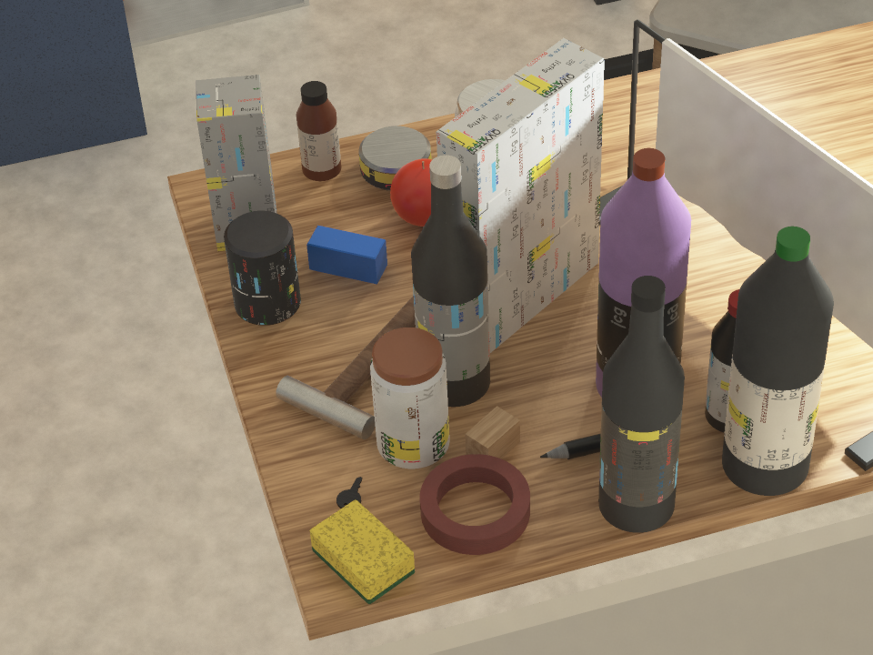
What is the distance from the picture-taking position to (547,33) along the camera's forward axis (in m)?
4.052

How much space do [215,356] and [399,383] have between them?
1.559 metres

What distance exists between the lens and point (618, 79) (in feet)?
8.017

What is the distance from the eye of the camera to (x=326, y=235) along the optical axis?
7.227 feet

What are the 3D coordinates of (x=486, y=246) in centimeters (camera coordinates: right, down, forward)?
(5.1, -8.2, 200.8)

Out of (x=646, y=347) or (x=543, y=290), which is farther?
(x=543, y=290)

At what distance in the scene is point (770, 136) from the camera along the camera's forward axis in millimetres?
1989

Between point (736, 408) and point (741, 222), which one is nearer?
point (736, 408)

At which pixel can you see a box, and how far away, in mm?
(234, 149), 2147 mm

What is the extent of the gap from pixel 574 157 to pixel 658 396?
0.352m

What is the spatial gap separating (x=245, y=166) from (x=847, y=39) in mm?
816

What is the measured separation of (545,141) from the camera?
1997 mm

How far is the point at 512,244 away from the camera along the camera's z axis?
2.045m

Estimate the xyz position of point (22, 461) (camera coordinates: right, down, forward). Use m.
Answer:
(-0.690, 0.223, 3.282)

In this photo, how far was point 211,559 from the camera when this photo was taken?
3122mm

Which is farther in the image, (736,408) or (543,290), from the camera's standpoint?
(543,290)

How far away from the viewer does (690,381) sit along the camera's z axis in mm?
2082

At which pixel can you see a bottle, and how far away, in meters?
(641,418), 1.823 meters

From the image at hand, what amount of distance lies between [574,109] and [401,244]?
324 millimetres
